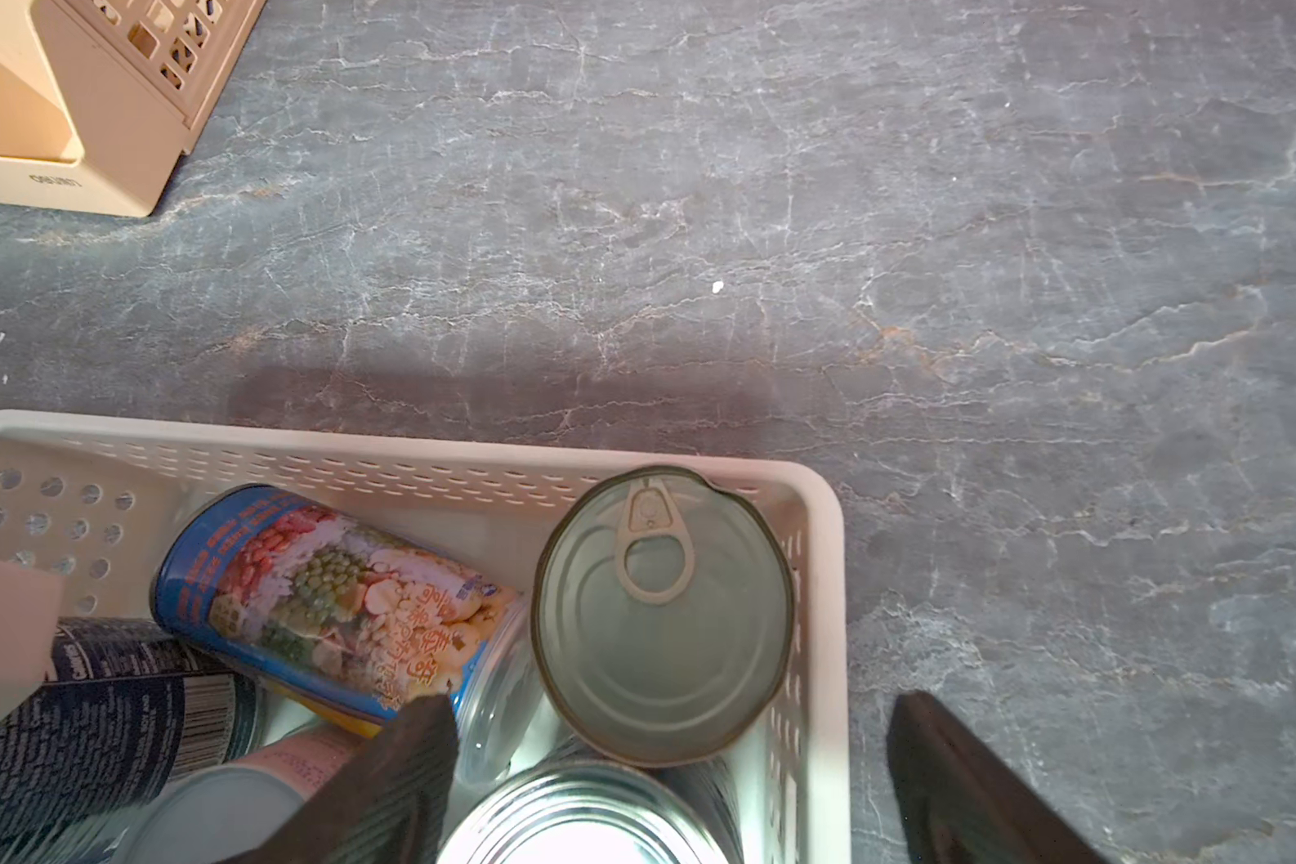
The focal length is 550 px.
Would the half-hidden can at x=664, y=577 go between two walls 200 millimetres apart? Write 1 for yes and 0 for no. 1
